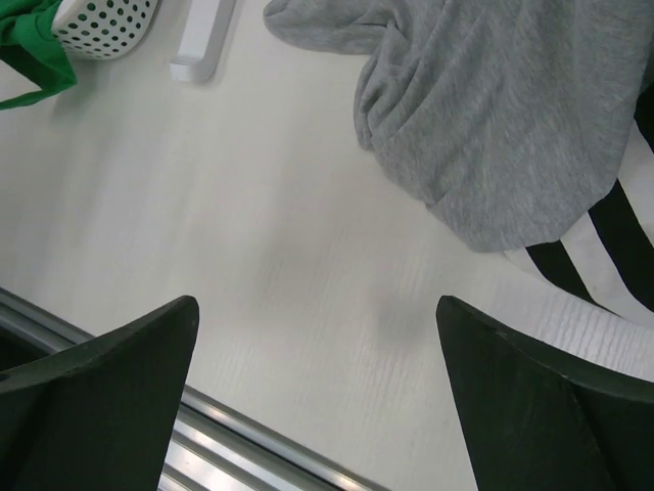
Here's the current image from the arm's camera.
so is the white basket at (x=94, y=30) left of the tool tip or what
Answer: Yes
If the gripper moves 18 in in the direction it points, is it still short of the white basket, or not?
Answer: No
